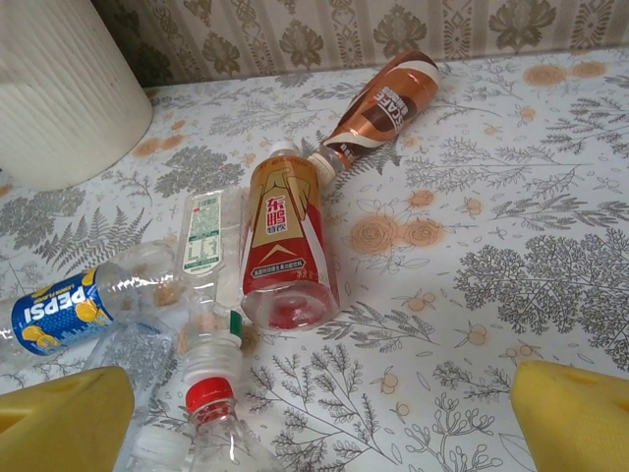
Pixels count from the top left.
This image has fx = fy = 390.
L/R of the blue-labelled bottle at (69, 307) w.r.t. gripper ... Left
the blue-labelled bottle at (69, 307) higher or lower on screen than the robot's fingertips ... Higher
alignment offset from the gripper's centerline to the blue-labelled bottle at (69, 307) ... Left 19.9 cm / down 10.9 cm
